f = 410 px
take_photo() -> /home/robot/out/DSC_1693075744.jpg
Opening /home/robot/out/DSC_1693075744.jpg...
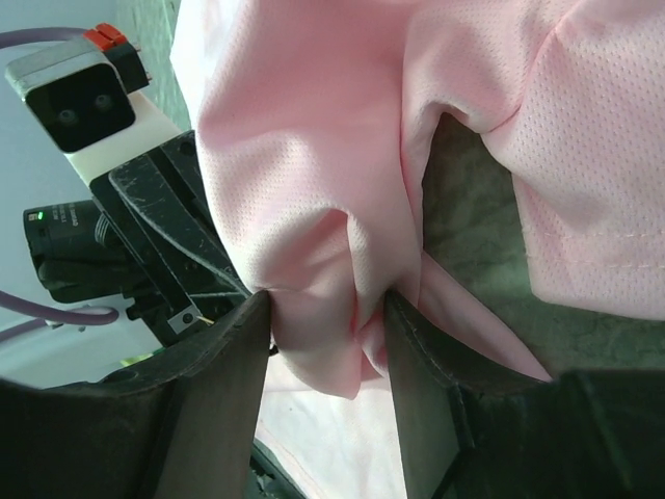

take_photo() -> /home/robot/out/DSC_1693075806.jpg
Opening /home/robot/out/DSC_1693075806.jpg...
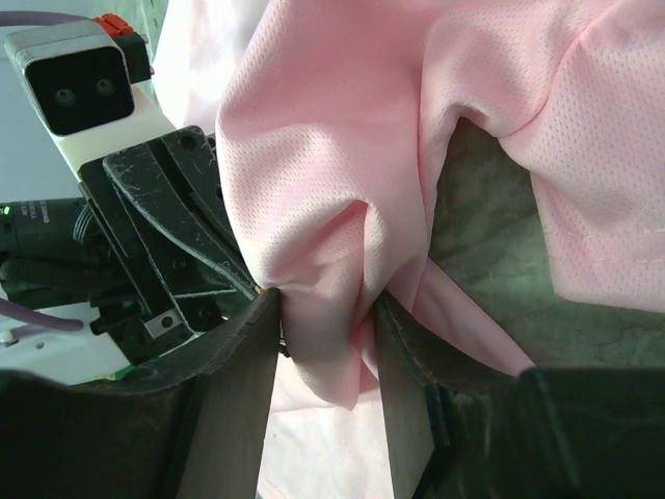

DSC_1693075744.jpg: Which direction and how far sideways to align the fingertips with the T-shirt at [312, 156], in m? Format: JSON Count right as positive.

{"right_m": -0.003}

